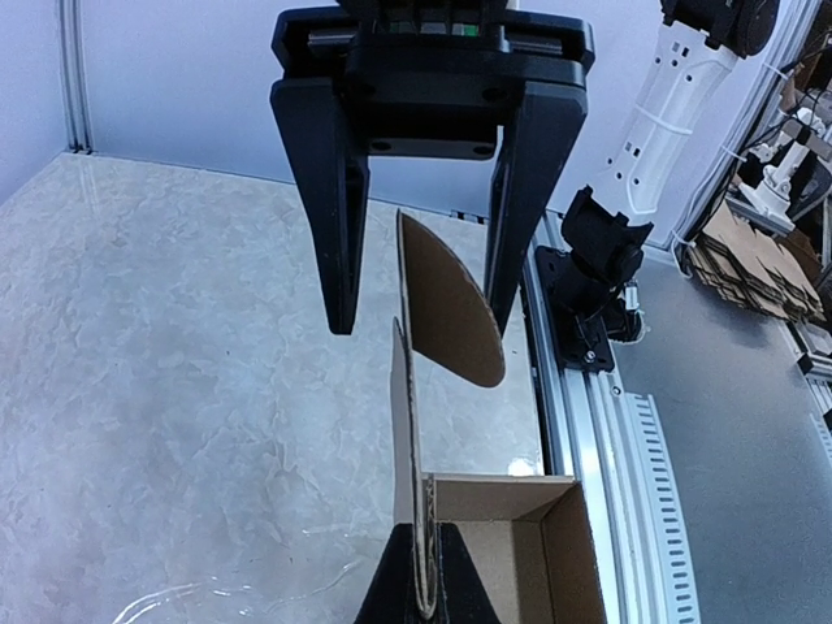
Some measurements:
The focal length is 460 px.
The end effector points straight at the box @ (484, 549) after shifting 43 mm to the right and 174 mm down.
The fingertips would draw even with the box @ (484, 549) after a forward move of 115 mm.
